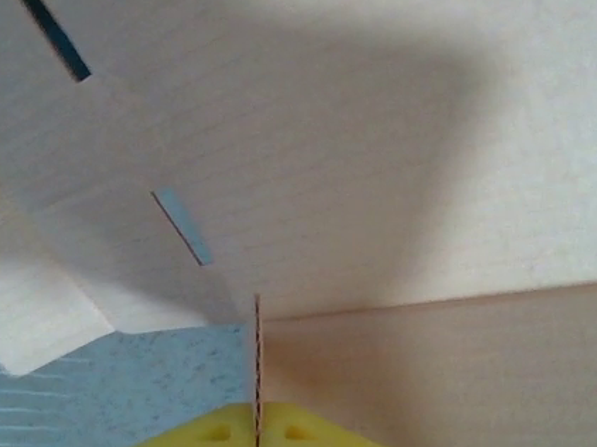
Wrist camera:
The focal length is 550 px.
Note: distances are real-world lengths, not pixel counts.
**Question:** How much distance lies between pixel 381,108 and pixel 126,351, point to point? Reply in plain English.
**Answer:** Straight line: 0.240 m.

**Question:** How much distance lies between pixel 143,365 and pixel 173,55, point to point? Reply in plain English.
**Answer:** Straight line: 0.212 m.

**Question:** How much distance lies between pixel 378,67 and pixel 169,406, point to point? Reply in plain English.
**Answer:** Straight line: 0.206 m.

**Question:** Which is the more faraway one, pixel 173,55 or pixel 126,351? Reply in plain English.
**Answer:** The more distant is pixel 126,351.

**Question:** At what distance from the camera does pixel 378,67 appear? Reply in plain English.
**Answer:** Approximately 0.080 m.

